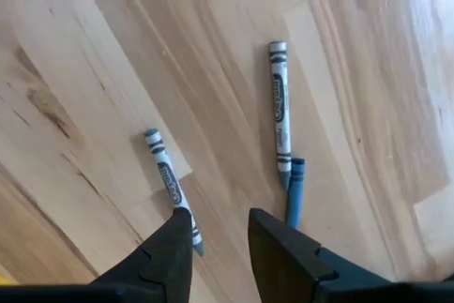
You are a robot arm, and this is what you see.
how far to strafe and how far to raise or lower to aim at the grey-silver crayon located at (154, 139)
Report lengths in centimetres. Leave out the unit. Count right and down as positive.

-3.5, -1.0

I need the approach-axis distance from the fingertips to the blue crayon located at (295, 184). Report lengths in centimetres. Leave out the unit.

8.7

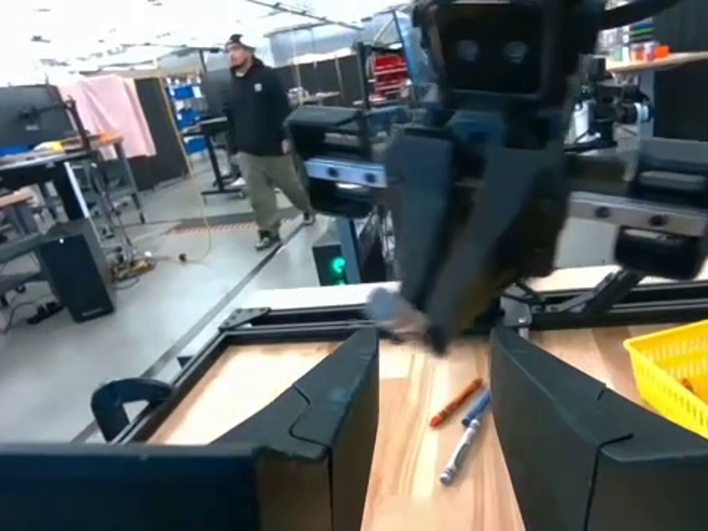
how far to strafe and how far to raise or lower to aim at the red crayon located at (472, 388)
Report lengths in centimetres. Leave out the unit. Use signs: + is right and down.

7.2, 24.3

I need the approach-axis distance from the fingertips to the red crayon located at (472, 388). Report lengths in centimetres. Leave out the unit.

34.7

